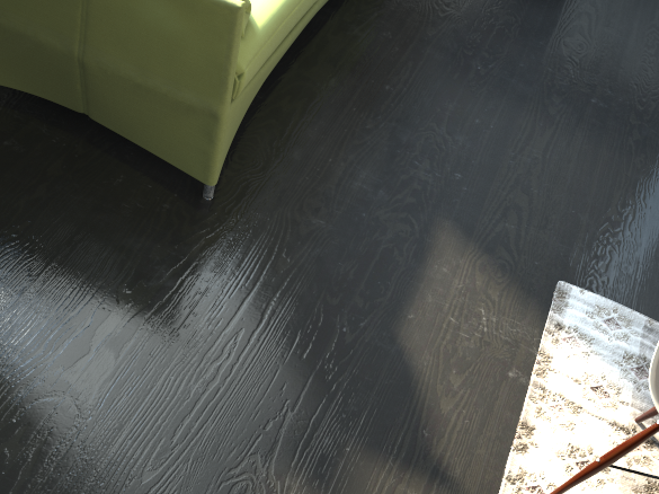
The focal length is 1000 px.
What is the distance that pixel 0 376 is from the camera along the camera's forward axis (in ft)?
7.24

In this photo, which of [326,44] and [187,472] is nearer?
[187,472]

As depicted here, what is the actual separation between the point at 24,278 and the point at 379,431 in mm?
927

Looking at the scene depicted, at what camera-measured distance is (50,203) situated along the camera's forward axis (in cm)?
262

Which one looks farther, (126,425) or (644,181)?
(644,181)

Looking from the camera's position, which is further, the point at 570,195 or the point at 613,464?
the point at 570,195

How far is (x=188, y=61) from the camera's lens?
2540 mm

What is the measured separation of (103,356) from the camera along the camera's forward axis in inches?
91.1

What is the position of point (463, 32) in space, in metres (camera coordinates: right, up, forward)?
(0.52, 0.83, 3.84)

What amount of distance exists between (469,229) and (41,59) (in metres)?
1.32

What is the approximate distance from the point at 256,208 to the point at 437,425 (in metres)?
0.81

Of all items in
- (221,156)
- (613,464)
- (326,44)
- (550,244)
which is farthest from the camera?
(326,44)

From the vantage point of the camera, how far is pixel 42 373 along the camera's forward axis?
7.35 ft

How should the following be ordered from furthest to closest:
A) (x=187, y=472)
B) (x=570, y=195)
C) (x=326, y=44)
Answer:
(x=326, y=44) > (x=570, y=195) > (x=187, y=472)

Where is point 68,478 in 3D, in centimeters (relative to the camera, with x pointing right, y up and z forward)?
(-54, -47, 207)

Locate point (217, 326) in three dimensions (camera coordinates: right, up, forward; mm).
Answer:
(-274, -194, 2463)

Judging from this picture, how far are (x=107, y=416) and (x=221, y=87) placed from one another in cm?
88

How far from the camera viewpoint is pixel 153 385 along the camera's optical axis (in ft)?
7.52

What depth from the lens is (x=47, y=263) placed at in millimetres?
2472

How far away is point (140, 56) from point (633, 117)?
1961 mm

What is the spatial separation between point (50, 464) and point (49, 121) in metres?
1.14

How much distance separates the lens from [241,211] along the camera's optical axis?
278 cm

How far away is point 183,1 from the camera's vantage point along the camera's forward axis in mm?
2433
